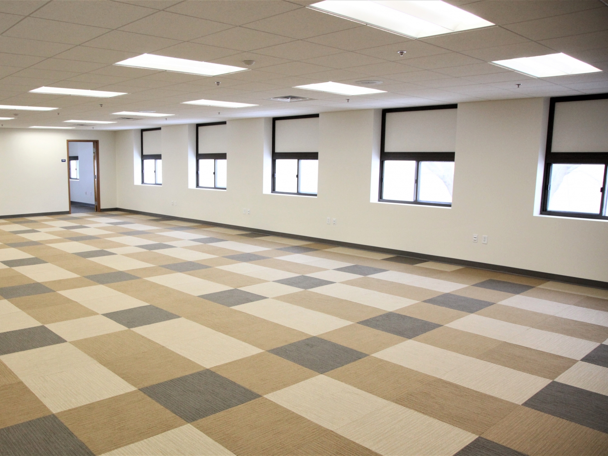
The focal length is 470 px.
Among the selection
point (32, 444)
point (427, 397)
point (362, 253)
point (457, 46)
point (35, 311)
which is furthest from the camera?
point (362, 253)

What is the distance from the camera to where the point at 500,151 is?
776 cm

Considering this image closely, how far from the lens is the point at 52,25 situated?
3903 millimetres

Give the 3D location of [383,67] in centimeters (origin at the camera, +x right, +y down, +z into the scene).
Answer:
(90, -182, 534)

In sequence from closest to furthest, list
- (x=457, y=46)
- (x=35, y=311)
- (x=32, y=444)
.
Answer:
(x=32, y=444), (x=457, y=46), (x=35, y=311)

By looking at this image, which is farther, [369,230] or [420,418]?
[369,230]

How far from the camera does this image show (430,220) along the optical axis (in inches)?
344

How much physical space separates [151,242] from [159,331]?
5901 mm

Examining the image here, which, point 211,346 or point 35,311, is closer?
point 211,346

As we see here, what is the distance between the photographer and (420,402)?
11.7ft

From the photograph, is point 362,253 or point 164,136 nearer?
point 362,253

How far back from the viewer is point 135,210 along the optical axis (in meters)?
16.4

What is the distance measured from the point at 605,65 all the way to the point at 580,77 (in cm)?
65

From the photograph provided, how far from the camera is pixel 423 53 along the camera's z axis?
464cm

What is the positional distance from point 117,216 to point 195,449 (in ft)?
44.9

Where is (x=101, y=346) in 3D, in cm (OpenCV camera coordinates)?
(-194, 114, 453)

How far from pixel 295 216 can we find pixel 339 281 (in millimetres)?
4152

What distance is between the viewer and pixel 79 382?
378 cm

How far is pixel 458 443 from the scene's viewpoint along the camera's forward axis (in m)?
3.04

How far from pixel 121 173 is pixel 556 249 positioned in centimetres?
1426

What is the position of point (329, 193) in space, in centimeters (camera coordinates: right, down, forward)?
(56, -76, 1033)

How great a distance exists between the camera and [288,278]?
24.1 ft

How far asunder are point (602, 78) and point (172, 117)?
9.34 metres
